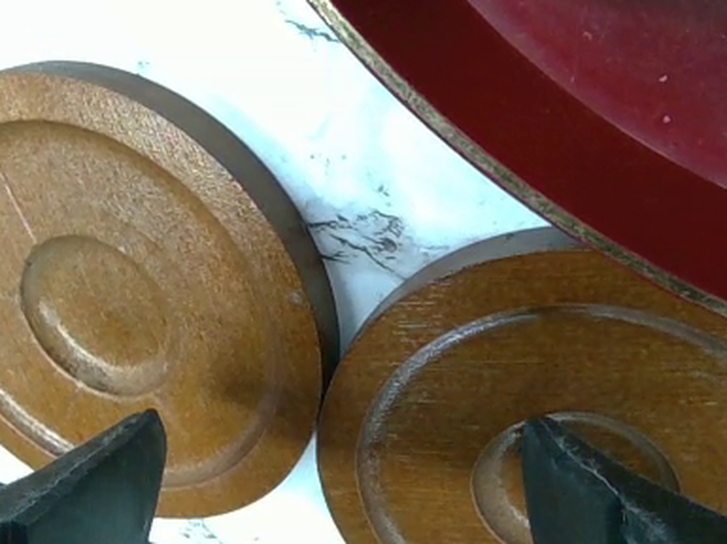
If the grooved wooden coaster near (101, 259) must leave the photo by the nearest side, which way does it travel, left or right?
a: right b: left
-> b
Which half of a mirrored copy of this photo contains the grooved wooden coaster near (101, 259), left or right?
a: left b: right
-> b
